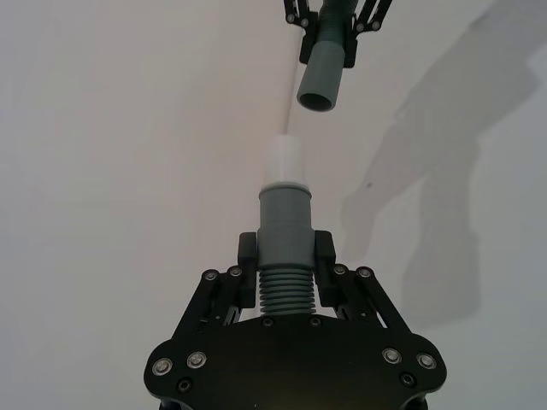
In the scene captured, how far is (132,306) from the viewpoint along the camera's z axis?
0.339 meters

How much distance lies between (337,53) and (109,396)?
13.50 inches

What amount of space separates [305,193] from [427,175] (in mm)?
156

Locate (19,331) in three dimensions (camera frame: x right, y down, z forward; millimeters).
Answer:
(-224, 111, 294)

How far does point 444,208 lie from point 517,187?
48 mm

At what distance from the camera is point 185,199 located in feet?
1.268

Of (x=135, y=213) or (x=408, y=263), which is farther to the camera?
(x=135, y=213)

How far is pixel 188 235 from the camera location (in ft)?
1.247

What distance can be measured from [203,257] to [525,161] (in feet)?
0.997

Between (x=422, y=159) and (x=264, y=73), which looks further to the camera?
(x=264, y=73)

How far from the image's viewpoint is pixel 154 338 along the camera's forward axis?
0.343 m

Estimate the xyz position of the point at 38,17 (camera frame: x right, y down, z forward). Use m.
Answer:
(-0.274, -0.221, 0.389)

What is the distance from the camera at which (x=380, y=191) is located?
30.0 centimetres

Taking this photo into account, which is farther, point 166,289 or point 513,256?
point 166,289

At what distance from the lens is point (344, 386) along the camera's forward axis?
91mm

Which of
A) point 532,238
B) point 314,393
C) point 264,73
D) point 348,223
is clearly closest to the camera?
point 314,393

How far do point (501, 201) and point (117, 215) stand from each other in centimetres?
34.4

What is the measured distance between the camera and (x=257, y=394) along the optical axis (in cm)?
8.9

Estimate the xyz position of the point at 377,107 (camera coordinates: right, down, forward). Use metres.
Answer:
(0.105, -0.100, 0.336)

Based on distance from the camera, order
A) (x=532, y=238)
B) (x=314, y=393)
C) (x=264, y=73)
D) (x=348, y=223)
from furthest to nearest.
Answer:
(x=264, y=73) > (x=348, y=223) > (x=532, y=238) > (x=314, y=393)

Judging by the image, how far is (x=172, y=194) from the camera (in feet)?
1.264

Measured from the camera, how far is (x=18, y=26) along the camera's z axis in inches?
15.09
